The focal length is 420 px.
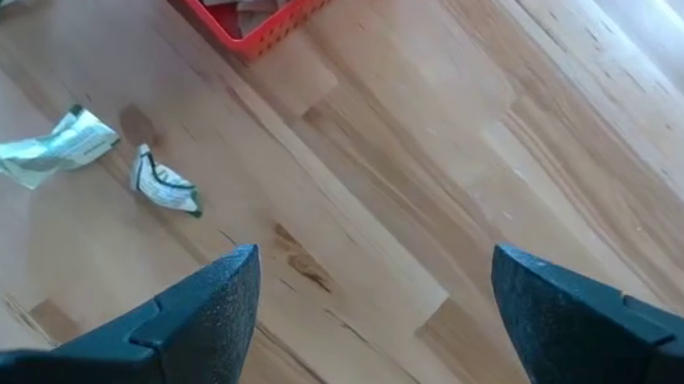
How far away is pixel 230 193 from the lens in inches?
9.74

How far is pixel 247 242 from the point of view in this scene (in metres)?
0.246

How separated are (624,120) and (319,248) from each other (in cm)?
22.6

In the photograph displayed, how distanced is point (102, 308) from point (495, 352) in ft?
0.762

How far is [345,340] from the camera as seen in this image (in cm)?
24.7

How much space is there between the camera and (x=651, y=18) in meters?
0.297

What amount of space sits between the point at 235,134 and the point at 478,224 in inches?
6.33

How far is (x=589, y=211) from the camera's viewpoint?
0.276 meters

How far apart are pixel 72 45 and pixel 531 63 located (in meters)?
0.290

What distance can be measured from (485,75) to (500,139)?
0.044 metres

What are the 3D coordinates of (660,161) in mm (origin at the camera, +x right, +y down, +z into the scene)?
(219, -21, 286)

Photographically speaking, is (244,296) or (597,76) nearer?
(244,296)

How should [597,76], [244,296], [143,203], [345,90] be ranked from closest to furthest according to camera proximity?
[244,296] < [143,203] < [345,90] < [597,76]

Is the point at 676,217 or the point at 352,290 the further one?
the point at 676,217

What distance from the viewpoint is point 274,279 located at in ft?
0.806

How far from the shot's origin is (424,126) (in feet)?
0.878

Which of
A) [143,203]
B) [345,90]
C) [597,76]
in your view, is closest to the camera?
[143,203]

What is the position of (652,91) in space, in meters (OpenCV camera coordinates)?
(0.218, -0.070, 0.291)

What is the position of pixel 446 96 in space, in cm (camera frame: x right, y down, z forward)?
(6.8, -6.2, 27.2)

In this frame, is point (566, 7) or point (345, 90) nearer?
point (345, 90)

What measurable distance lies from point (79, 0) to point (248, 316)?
249 mm

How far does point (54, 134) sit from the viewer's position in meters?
0.227

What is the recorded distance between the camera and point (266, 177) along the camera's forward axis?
25.1 cm
